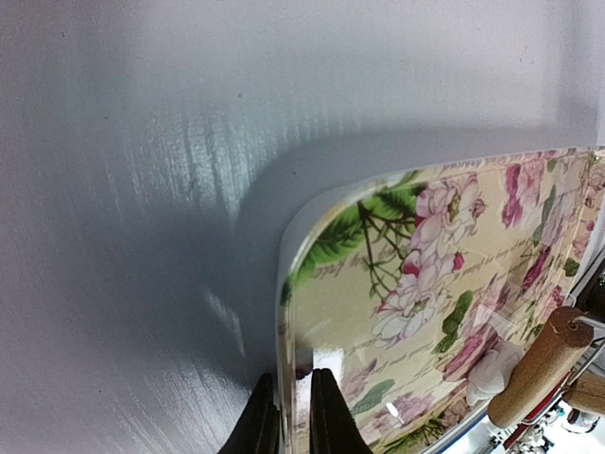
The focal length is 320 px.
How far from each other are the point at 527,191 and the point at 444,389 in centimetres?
12.8

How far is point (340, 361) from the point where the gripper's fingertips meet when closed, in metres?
0.017

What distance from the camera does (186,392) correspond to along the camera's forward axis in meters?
0.081

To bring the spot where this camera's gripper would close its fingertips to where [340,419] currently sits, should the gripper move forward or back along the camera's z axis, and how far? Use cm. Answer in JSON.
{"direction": "back", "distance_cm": 2.9}

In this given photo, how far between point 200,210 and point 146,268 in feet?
0.057

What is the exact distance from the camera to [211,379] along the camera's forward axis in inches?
3.25

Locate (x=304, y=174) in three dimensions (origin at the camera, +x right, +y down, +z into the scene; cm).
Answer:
(0.2, -1.0, 7.1)

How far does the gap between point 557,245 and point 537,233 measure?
0.065m

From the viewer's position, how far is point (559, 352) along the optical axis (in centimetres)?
12.1

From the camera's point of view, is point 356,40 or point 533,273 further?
point 533,273

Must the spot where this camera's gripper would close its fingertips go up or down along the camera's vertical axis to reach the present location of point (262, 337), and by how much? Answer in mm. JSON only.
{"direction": "up", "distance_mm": 20}

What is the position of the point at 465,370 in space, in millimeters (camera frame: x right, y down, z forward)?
(110, 96, 172)

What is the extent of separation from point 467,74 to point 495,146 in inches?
1.32

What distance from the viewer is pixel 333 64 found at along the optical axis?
63 millimetres

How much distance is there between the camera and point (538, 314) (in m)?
0.232

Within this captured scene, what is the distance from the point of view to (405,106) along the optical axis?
0.250 ft

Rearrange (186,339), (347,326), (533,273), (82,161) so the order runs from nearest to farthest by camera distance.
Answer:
(82,161)
(186,339)
(347,326)
(533,273)

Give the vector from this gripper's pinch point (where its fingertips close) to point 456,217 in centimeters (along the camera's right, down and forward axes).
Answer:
(5.4, -5.3, 0.5)

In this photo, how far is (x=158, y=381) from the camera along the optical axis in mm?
75

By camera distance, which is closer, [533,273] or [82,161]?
[82,161]

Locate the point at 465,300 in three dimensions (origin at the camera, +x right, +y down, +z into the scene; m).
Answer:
(0.076, 0.035, 0.126)

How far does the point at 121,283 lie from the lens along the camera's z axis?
0.061 metres

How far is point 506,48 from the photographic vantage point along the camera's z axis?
3.41 inches

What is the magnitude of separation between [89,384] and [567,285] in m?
0.353

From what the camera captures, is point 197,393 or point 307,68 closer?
point 307,68

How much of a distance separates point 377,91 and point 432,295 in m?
0.077

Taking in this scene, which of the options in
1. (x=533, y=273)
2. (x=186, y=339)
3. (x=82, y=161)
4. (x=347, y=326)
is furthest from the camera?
(x=533, y=273)
